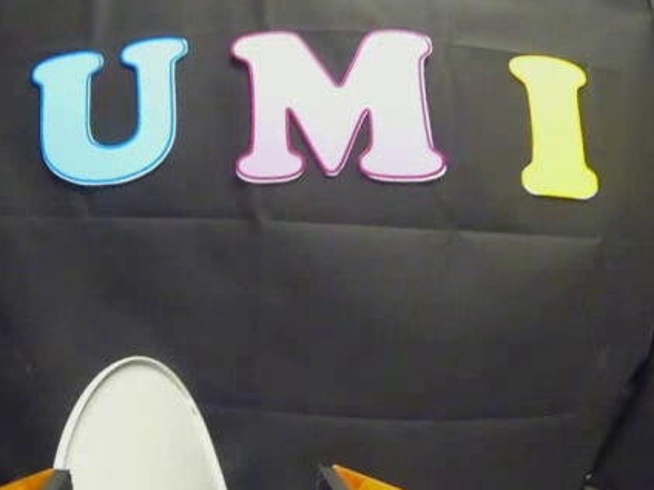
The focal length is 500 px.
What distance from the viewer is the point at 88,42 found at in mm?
820

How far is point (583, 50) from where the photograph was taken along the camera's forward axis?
0.865 metres

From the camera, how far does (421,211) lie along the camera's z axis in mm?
826

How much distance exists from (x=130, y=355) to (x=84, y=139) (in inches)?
17.96

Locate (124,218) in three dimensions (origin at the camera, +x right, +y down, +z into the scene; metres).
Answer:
(-0.343, -0.057, 0.813)

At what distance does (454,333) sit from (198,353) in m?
0.438

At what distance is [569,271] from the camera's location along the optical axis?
2.754ft

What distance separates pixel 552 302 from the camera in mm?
838

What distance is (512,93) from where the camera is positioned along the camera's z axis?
84.4 cm

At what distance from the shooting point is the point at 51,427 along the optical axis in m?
0.817

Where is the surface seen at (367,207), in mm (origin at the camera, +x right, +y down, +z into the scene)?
(68, -70, 823)

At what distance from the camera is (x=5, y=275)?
2.651ft

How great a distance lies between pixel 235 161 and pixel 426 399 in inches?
22.28

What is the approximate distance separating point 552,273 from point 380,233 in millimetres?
326

